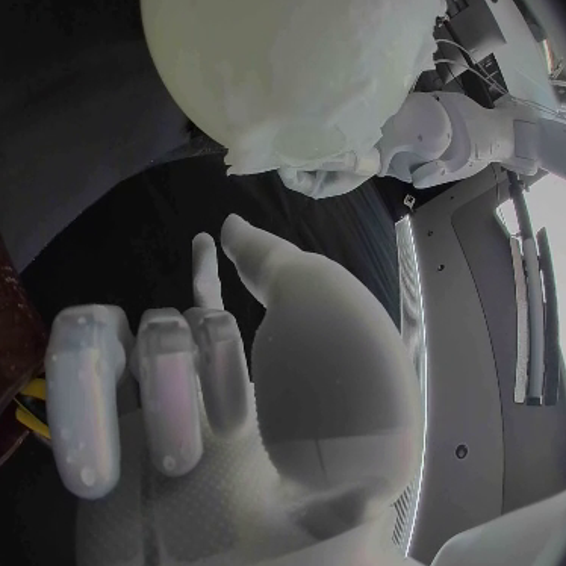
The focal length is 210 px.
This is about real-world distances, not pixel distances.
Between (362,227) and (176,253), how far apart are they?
1397 millimetres

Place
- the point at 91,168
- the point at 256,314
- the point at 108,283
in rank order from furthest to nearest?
the point at 256,314 > the point at 108,283 > the point at 91,168

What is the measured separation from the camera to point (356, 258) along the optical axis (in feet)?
4.30

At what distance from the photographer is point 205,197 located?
60.0cm

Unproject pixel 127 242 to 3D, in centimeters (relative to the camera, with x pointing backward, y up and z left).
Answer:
(-40.5, 8.3, 37.8)

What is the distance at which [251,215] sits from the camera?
2.442 feet

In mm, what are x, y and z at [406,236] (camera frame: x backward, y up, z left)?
(-2212, 439, -1479)

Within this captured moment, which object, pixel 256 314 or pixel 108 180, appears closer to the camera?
pixel 108 180

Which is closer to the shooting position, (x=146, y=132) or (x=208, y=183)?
(x=146, y=132)

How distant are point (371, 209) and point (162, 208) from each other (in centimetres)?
181.5

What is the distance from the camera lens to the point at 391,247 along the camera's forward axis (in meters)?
2.00

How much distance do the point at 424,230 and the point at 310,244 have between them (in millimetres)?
1858

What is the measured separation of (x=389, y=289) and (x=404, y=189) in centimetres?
126.8

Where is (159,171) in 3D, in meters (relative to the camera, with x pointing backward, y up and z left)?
(-0.502, 0.273, 0.358)

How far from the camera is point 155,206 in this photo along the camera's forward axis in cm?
47.4

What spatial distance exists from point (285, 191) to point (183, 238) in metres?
0.56

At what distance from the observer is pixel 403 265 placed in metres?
2.02

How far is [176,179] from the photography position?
538mm

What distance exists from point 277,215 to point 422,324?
1435 millimetres

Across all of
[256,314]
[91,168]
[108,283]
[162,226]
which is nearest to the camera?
[91,168]

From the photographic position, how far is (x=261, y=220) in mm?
774

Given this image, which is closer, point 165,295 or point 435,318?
point 165,295

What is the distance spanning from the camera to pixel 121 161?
16.7 centimetres
